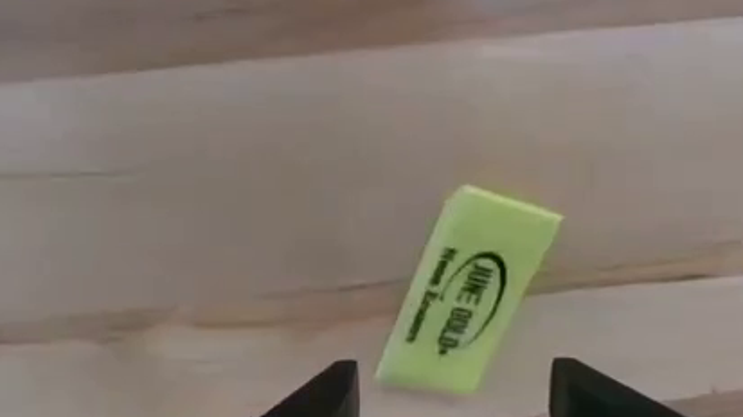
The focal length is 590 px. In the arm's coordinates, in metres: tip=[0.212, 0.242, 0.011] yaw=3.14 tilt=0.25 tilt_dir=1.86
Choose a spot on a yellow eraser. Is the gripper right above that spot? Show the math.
Yellow eraser: pixel (493, 234)
Spot straight below the gripper: (451, 323)
Gap right in the image ~ 0.007 m
Gap up in the image ~ 0.021 m
Image right, in the arm's axes = (cos(yaw), sin(yaw)) = (cos(3.14), sin(3.14)) = (-1.000, 0.002)
Image up, in the arm's axes = (-sin(yaw), cos(yaw)) = (-0.002, -1.000)
Move = gap right * image right + gap up * image up = 0.007 * (-1.000, 0.002) + 0.021 * (-0.002, -1.000) = (-0.007, -0.021) m
Target = tip + move = (0.212, 0.242) + (-0.007, -0.021) = (0.205, 0.221) m
Distance to move = sqrt((-0.007)**2 + (-0.021)**2) = 0.022 m
Lined up (within 0.02 m)? 0.022 >= 0.02, so no
